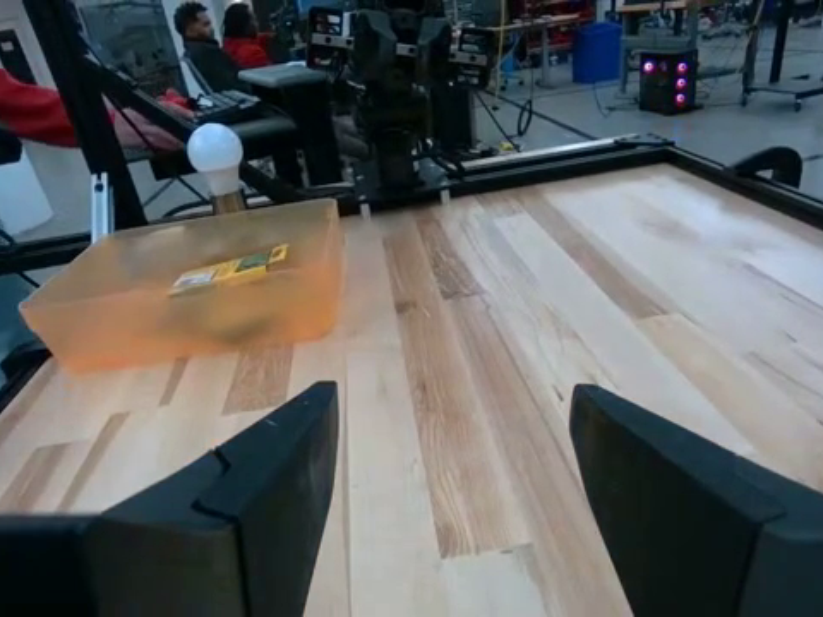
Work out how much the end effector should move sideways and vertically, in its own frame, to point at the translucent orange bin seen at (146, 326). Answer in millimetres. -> 221 mm left / 115 mm down.
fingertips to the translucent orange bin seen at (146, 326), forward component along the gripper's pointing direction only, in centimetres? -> 32.1 cm.
